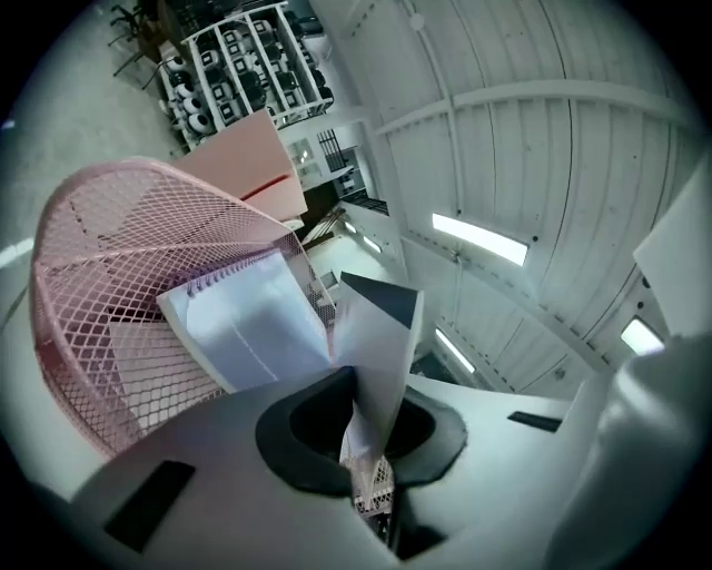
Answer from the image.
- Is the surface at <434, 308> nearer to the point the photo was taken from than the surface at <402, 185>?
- no
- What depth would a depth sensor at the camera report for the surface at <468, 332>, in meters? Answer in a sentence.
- The picture puts the surface at <468, 332> at a depth of 2.92 meters.
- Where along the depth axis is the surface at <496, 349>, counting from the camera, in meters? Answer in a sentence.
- The distance between the lens and the surface at <496, 349> is 2.27 meters.
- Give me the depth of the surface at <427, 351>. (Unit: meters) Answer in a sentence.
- The estimated depth of the surface at <427, 351> from the camera is 4.64 meters.
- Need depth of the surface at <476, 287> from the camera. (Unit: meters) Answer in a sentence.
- The surface at <476, 287> has a depth from the camera of 2.26 meters.
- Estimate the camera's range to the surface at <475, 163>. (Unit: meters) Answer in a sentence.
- Seen from the camera, the surface at <475, 163> lies at a depth of 1.32 meters.
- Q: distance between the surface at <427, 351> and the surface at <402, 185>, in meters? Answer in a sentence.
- The surface at <427, 351> and the surface at <402, 185> are 4.46 meters apart.
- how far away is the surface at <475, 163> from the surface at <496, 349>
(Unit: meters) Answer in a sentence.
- As the crow flies, the surface at <496, 349> to the surface at <475, 163> is 2.79 meters.
